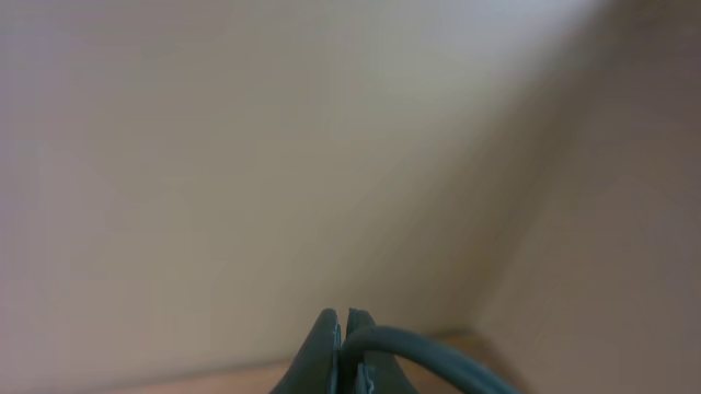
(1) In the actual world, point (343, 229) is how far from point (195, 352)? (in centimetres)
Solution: 28.7 cm.
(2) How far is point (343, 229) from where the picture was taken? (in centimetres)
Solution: 51.8 cm.
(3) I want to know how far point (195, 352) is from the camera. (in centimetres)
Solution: 52.4 cm.
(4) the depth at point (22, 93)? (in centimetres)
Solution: 30.5 cm.
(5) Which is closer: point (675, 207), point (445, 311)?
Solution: Point (675, 207).
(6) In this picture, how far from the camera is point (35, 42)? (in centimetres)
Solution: 29.2 cm.
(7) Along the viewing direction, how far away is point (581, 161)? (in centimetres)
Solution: 62.2 cm.
